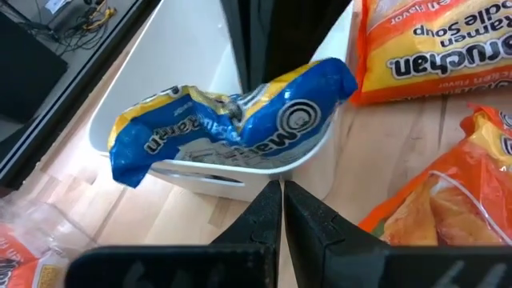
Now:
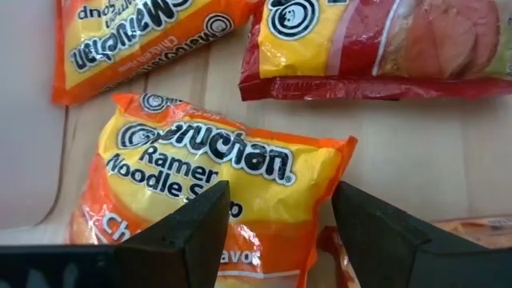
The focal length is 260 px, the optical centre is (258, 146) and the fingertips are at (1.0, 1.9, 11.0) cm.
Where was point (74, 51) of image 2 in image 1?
[396, 60]
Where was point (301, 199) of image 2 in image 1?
out of view
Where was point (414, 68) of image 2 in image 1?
out of view
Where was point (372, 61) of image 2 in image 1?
out of view
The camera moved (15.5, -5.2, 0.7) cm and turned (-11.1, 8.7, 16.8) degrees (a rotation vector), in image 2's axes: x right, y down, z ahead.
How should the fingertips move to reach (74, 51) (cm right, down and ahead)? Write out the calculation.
Match in image 1: (396, 60)
Lens distortion: small
Without the rotation = (396, 60) rotated by (11.1, -8.7, -16.8) degrees = (322, -26)
Parallax in x = 322 - 74 = 248 px
Pixels from centre = 322 - 258 = 64 px
Depth = (focal length * move right - pixels from centre * move ahead) / parallax = (260 * 15.5 - 64 * 0.7) / 248 = (4030 - 44.8) / 248 = 3985.2 / 248 = 16.1 cm
Right of the camera ≈ -11.6 cm
Down from the camera ≈ -6.0 cm
Offset = (right, down, depth) - fingertips = (-11.6, -6.0, 16.1) - (1.0, 1.9, 11.0) = (-12.6, -7.9, 5.1) cm
Between the fingers? no
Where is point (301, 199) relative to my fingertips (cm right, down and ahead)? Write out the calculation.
Match in image 1: out of view, so can't triangulate
Depth by eye ≈ 9.8 cm
Right of the camera = (x - centre x) * depth / focal length = (301 - 258) * 9.8 / 260 = 1.6 cm
Down from the camera = (y - centre y) * depth / focal length = (199 - 146) * 9.8 / 260 = 2.0 cm
Offset = (right, down, depth) - fingertips = (1.6, 2.0, 9.8) - (1.0, 1.9, 11.0) = (0.6, 0.1, -1.2) cm
Between the fingers? yes
